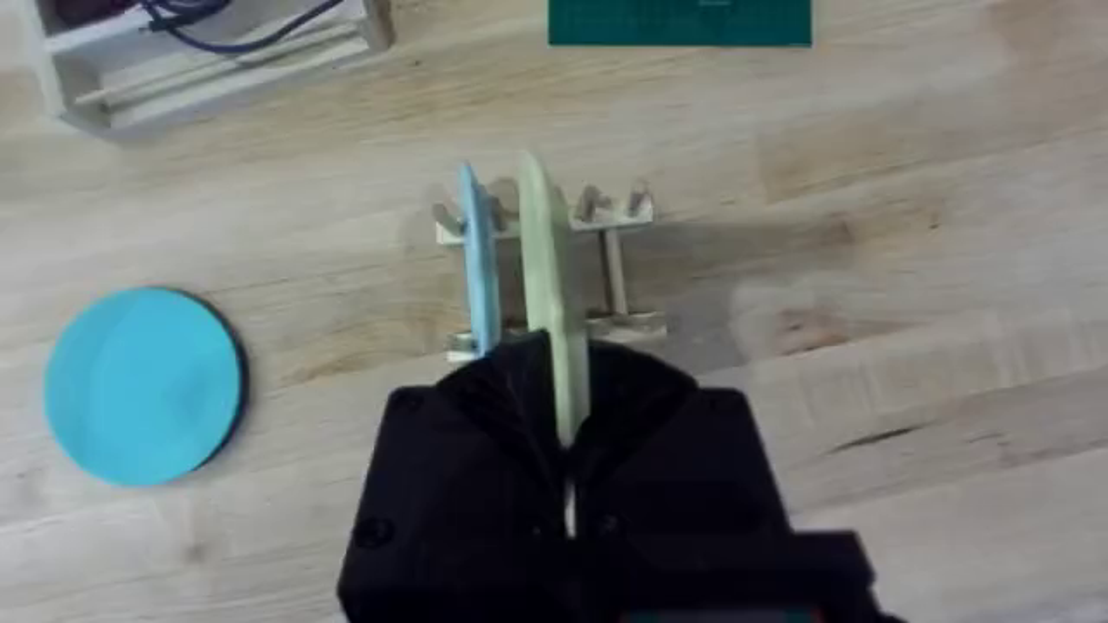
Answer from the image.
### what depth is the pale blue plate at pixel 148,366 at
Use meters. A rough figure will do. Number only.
0.37

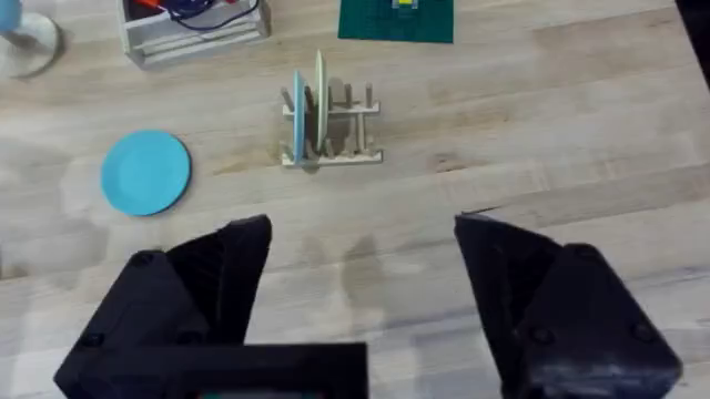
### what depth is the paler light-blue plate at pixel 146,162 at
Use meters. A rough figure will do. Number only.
0.53

